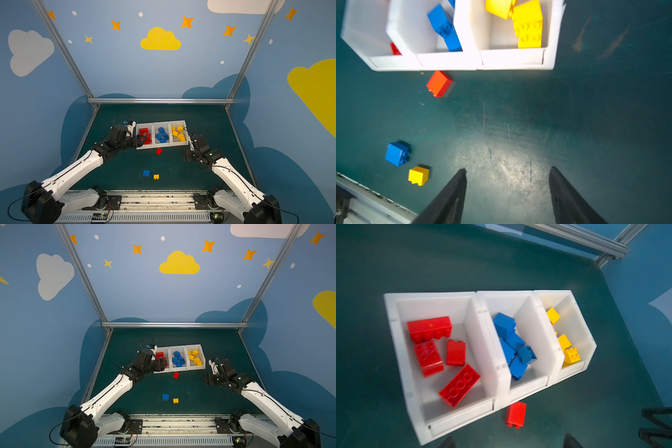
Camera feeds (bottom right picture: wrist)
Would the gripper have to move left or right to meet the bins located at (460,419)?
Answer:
Left.
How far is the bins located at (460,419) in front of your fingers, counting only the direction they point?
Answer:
88 millimeters.
